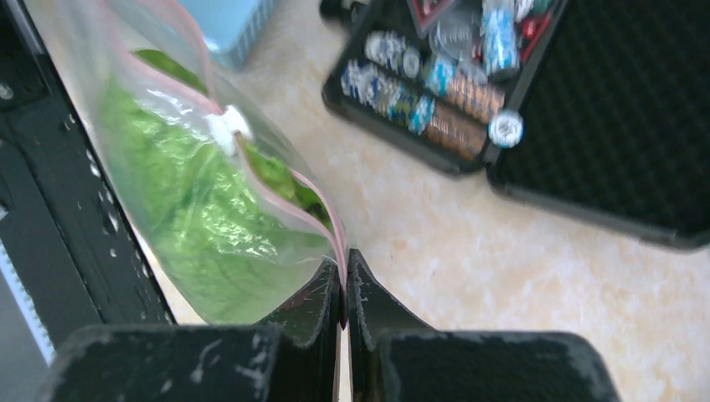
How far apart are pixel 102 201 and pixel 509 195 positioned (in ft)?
1.526

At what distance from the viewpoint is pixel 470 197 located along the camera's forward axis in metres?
0.480

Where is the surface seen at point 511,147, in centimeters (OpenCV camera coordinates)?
(18.8, -6.7, 43.5)

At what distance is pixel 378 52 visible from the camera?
0.418 m

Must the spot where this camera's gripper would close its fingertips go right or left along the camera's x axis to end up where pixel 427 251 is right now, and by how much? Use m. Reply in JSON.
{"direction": "right", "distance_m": 0.097}

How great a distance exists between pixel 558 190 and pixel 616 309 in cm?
24.6

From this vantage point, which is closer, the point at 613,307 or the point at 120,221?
the point at 120,221

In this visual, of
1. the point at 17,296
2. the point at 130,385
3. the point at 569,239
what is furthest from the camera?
the point at 569,239

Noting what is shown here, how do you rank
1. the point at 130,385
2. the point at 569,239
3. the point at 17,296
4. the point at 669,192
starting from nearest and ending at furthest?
1. the point at 130,385
2. the point at 669,192
3. the point at 17,296
4. the point at 569,239

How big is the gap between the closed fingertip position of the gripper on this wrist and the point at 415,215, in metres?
0.328

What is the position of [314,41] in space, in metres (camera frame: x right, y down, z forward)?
(-0.051, -0.204, 0.454)

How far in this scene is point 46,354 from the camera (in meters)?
0.386

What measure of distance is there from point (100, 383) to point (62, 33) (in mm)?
533

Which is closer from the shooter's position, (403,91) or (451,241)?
(403,91)

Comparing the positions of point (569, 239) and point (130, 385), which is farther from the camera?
point (569, 239)

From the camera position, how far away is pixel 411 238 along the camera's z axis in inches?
18.27

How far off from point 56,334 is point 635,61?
28.16 inches

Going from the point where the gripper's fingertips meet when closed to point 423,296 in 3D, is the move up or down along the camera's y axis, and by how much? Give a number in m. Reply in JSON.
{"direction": "down", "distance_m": 0.099}

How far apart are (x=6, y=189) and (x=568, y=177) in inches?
24.20

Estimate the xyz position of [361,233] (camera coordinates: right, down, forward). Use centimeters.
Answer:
(0.7, 3.7, 45.4)

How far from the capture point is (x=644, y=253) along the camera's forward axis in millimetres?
523

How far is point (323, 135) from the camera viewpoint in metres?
0.451

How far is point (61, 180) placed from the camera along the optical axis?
39.8 cm

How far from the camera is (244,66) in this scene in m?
0.439

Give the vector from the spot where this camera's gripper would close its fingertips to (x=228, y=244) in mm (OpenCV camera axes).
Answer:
(-44, -5, -12)

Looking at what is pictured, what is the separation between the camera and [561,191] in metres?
0.400

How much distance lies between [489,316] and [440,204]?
0.161 metres
